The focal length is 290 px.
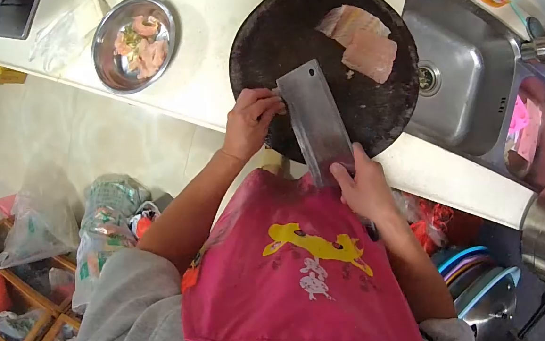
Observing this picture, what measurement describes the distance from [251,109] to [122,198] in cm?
113.0

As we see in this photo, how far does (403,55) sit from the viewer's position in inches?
19.30

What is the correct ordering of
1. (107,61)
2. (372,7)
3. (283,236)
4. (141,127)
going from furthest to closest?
(141,127) > (107,61) > (372,7) > (283,236)

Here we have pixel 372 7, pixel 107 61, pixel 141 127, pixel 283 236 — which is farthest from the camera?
pixel 141 127

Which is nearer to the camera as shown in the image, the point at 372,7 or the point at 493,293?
the point at 372,7

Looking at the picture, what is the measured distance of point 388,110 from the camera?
514 millimetres

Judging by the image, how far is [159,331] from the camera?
8.26 inches

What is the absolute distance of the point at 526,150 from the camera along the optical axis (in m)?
0.707

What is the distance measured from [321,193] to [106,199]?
1.114m

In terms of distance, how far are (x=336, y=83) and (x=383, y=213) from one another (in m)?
0.258

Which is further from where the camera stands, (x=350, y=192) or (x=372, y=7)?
(x=372, y=7)

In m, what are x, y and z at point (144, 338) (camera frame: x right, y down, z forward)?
(-0.112, 0.143, 0.201)

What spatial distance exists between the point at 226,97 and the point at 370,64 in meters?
0.290

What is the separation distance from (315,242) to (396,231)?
12.2 cm

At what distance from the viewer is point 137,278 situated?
12.05 inches

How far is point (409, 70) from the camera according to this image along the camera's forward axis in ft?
1.625

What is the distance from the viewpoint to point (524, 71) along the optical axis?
0.551 m

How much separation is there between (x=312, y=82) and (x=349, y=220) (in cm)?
24.7

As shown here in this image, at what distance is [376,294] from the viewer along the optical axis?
311 mm

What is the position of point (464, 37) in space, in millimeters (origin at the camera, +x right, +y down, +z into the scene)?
(602, -423, 701)

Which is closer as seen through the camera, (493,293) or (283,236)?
(283,236)

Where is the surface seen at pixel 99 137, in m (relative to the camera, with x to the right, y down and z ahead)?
(-1.019, -0.184, 1.476)

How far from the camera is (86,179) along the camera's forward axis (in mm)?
1472
